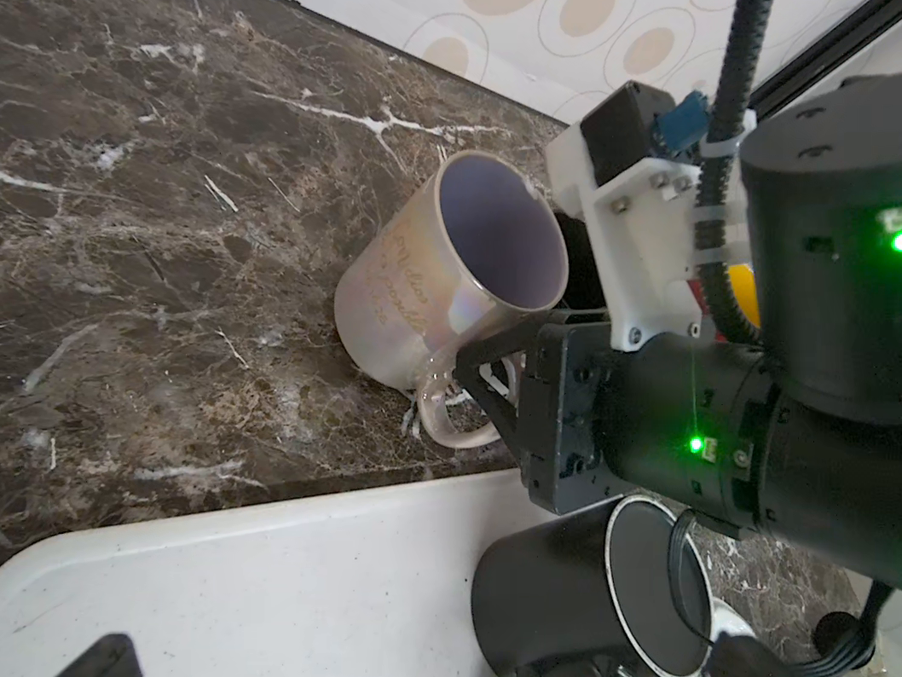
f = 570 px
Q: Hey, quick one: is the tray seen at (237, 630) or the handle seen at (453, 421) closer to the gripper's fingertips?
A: tray
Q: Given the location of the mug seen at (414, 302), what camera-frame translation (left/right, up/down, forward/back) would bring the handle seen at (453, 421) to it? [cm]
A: left 2.1, up 6.2, back 5.4
